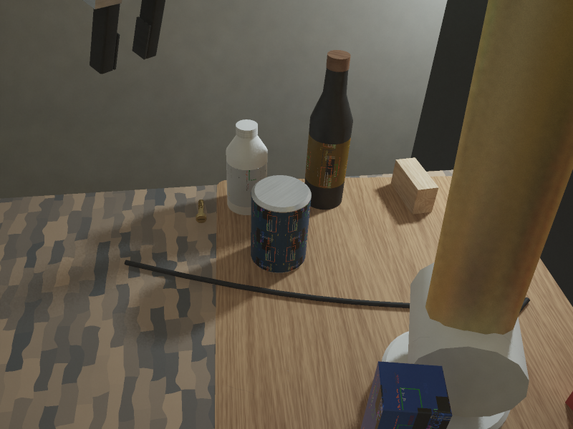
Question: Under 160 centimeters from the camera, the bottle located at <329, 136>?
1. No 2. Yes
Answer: 2.

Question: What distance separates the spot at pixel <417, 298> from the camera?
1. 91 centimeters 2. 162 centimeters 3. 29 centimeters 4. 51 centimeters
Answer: 4.

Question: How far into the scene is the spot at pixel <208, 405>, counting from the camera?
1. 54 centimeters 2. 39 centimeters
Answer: 1.

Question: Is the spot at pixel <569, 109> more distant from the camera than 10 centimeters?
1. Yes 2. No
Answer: 1.

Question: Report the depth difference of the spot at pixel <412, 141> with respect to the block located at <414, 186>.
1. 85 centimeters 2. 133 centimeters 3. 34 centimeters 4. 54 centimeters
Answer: 3.

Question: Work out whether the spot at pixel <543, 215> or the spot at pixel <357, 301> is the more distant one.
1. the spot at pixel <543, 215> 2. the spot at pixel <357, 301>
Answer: 2.

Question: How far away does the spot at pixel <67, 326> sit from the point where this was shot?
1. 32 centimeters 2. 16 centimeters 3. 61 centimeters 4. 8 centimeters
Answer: 3.

